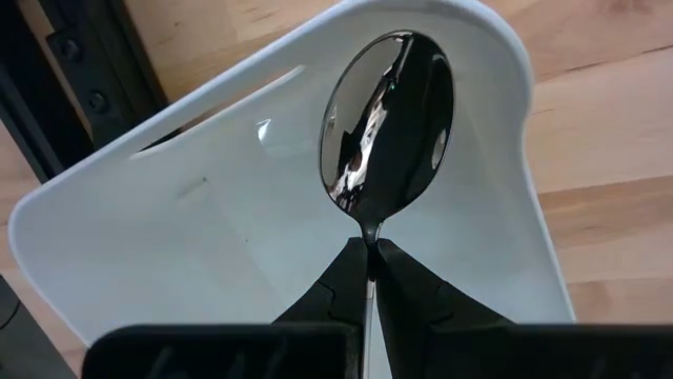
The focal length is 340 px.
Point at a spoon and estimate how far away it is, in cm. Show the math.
Pixel: (389, 115)
Endpoints: (345, 211), (430, 40)
Size in the image = √((430 − 345)² + (211 − 40)²) = 191 px
Physical size ≈ 5.2 cm
Depth = focal length × physical size / size in the image = 340 × 5.2 / 191 = 9.3 cm
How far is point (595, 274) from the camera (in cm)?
15.2
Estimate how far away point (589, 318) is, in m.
0.162
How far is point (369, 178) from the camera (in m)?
0.097
